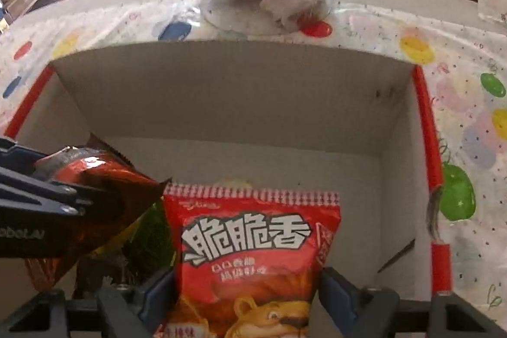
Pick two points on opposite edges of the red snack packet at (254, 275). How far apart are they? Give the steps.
Actual size ≈ 5.7 cm
Opposite edges: (175, 271), (318, 279)
Size in the image = √((318 - 175)² + (279 - 271)²) = 143 px
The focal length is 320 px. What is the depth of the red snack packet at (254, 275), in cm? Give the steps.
Depth = focal length × actual size / size in the image = 320 × 5.7 / 143 = 12.8 cm
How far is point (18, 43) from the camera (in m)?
0.448
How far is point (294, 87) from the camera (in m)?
0.212
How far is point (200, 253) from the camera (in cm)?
12.8
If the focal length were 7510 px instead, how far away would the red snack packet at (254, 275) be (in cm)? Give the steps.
Depth = focal length × actual size / size in the image = 7510 × 5.7 / 143 = 299.3 cm
